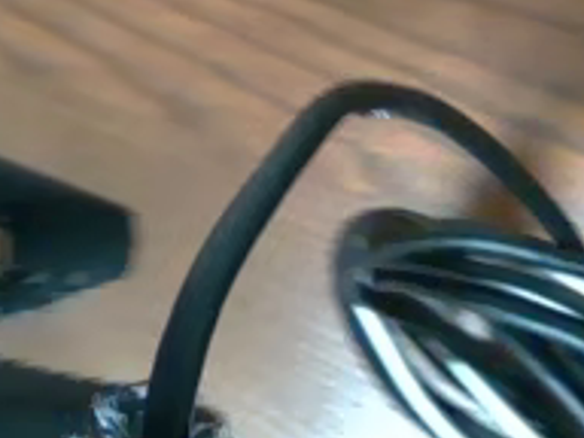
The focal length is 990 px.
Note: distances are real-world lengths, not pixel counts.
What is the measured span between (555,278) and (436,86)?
0.300 ft

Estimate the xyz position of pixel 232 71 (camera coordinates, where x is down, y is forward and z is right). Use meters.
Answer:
(-0.049, 0.327, -0.020)

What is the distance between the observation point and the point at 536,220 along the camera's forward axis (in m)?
0.28

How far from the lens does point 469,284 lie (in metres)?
0.22

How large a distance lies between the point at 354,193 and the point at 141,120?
88mm

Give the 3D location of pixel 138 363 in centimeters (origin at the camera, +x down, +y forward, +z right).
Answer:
(5.2, 35.6, -5.6)

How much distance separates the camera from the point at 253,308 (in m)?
0.33

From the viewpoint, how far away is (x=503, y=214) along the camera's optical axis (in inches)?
11.20

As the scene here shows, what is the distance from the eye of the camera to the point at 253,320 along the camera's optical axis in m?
0.33

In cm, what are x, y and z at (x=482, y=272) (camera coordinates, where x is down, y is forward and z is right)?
(1.1, 22.4, 4.0)

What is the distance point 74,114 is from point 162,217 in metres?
0.06

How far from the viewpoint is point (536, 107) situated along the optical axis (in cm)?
27.8

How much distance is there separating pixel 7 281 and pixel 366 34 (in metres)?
0.15

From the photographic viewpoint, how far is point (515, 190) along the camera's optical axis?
280 mm

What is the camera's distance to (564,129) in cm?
27.4

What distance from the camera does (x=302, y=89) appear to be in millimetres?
315
